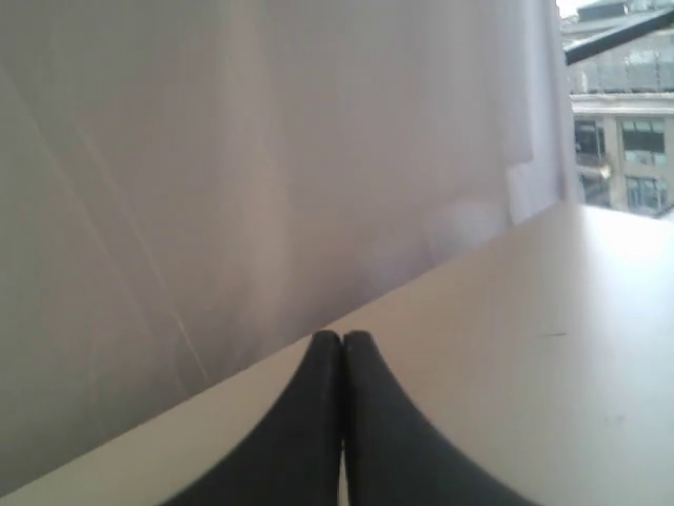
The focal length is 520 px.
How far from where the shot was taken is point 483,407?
0.543m

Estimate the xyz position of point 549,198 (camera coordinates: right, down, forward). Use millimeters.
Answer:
(413, -60, 1007)

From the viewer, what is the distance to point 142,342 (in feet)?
2.273

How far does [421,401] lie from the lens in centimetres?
57.6

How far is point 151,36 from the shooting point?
623mm

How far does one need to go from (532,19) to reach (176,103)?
621 millimetres

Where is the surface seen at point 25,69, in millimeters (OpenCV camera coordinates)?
(-339, -176, 573)

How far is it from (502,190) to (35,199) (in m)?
0.739

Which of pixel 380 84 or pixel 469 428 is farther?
pixel 380 84

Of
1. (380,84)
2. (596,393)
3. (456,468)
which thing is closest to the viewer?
(456,468)

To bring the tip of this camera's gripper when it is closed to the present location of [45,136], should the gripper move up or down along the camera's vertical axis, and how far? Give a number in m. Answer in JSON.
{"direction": "up", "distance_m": 0.138}

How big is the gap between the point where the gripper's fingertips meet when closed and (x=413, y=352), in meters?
0.569

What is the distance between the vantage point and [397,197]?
845 mm

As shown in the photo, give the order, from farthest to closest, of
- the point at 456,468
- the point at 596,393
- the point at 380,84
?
1. the point at 380,84
2. the point at 596,393
3. the point at 456,468

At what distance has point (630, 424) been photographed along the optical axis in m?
0.474

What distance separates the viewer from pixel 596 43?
1.632 metres

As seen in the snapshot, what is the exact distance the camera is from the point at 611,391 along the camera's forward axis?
1.701ft

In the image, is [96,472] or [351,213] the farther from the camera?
[351,213]

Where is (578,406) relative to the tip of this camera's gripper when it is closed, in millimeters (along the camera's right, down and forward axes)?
(235, 140, 391)

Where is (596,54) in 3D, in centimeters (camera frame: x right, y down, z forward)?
(81.5, -54.7, 163.6)

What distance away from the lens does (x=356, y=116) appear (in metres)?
0.775

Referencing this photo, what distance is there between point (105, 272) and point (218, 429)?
23.8 centimetres

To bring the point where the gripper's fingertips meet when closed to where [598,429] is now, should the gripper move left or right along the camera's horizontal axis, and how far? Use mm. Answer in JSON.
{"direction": "right", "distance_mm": 238}

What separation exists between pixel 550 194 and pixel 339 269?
1.529 feet

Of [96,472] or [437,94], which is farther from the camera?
[437,94]

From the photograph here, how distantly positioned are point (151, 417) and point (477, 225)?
2.027 ft

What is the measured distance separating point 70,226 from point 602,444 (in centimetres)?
60.6
